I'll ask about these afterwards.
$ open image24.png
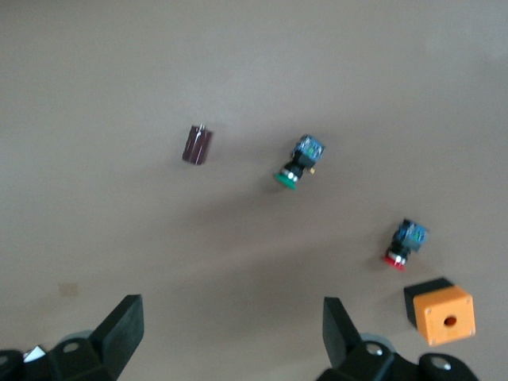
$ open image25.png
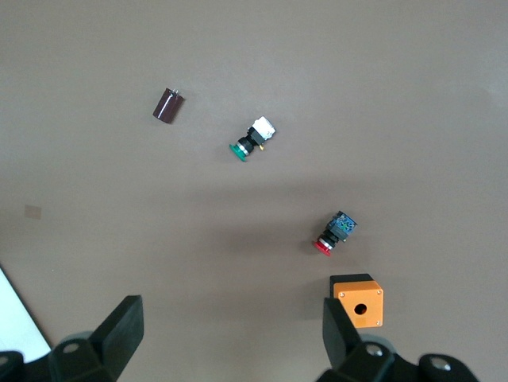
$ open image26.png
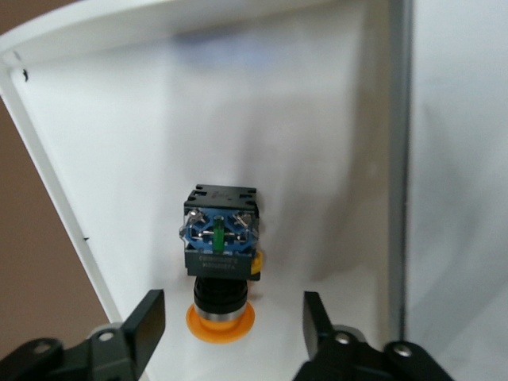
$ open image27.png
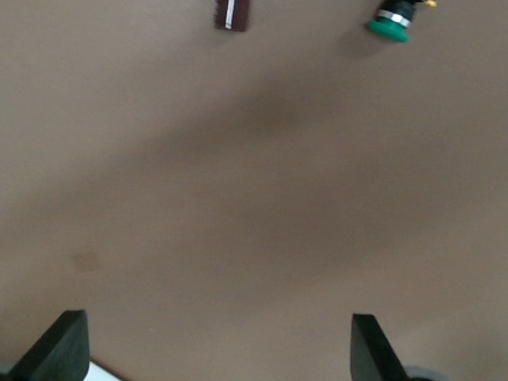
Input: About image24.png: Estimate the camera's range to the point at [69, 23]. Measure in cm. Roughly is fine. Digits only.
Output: 41
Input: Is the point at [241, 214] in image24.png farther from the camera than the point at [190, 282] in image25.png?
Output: No.
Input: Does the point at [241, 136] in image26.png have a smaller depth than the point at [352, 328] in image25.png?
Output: No.
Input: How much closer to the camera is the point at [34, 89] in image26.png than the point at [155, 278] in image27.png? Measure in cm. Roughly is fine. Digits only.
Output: 36
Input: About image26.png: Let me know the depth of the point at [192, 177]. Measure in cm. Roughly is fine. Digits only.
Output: 16
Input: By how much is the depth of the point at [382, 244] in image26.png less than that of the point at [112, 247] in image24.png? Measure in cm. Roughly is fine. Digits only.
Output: 32
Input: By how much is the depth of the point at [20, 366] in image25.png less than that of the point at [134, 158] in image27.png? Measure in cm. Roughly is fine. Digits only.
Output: 35
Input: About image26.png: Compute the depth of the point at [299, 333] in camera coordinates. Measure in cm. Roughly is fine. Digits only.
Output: 21
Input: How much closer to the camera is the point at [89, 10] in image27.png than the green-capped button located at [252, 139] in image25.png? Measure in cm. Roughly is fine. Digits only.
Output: 12
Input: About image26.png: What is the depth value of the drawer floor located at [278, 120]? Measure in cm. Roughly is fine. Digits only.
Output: 14
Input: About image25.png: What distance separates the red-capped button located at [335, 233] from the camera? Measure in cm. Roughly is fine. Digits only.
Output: 54
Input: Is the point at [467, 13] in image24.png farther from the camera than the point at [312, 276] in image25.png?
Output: No.
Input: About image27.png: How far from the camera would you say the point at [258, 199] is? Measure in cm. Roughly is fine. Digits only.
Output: 47
